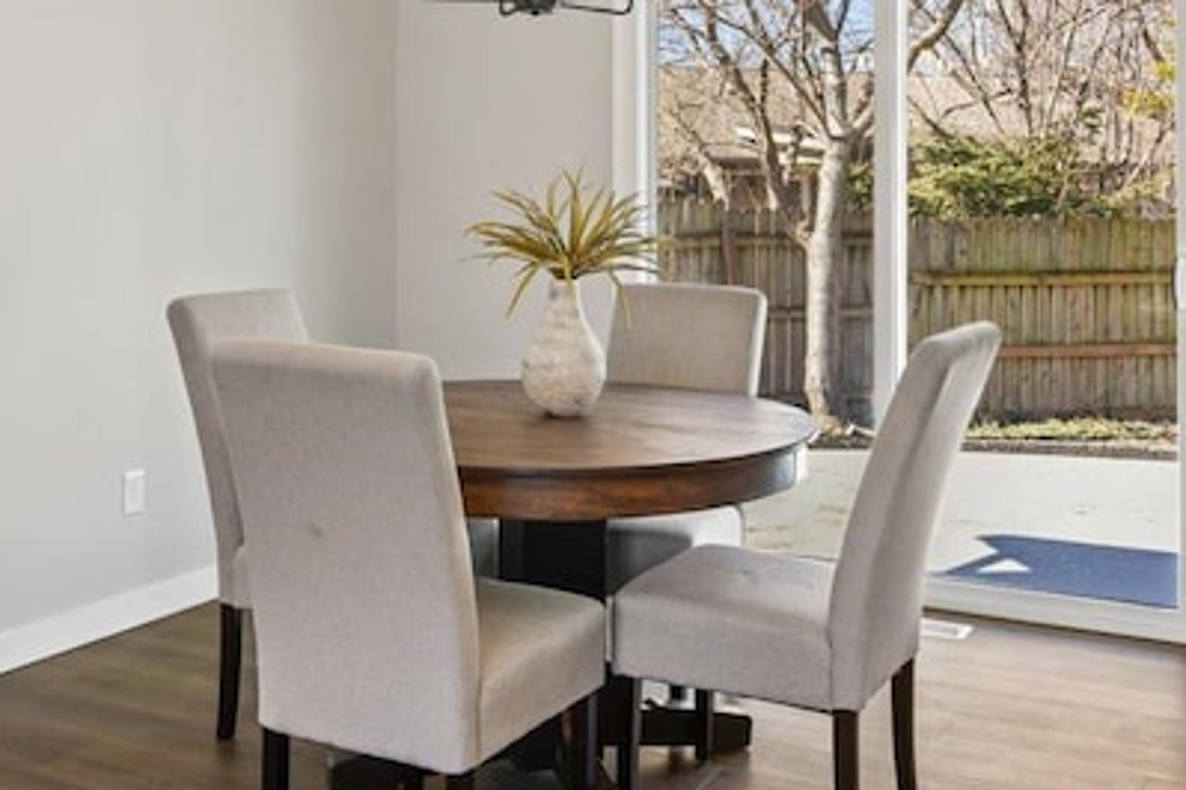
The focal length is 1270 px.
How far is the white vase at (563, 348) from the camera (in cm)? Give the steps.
Edges: (578, 285), (533, 406)
Real size ≈ 27.2 cm
Size in the image = √((578 - 533)² + (406 - 285)²) = 129 px
Depth = focal length × real size / size in the image = 1270 × 27.2 / 129 = 267.8 cm
